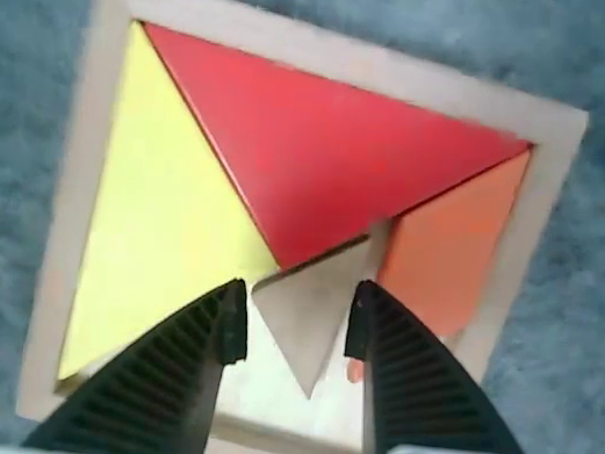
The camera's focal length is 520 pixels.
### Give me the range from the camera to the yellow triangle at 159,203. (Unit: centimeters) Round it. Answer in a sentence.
The yellow triangle at 159,203 lies at roughly 14 cm from the camera.

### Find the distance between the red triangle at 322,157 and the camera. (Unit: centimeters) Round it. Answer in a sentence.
Along the camera's viewing axis, the red triangle at 322,157 is 13 cm out.

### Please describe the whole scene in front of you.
A light wooden tray sits on a mottled blue-grey surface, with a large red triangle, a large yellow triangle and an orange piece set inside it. My two dark gripper fingers reach in from the bottom, with a small pale triangular piece between them. Part of the tray's base is still uncovered.

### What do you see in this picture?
I see my dark gripper fingers with a pale triangular piece between them, above a wooden tray holding red, yellow and orange puzzle pieces.

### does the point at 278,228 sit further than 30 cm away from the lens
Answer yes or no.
No.

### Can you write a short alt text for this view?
A gripper holds a small plain triangular piece over a wooden tray of colourful puzzle shapes.

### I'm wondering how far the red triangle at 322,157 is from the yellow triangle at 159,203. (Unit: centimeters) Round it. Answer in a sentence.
In the real scene, the yellow triangle at 159,203 and the red triangle at 322,157 are separated by 4 cm, point to point.

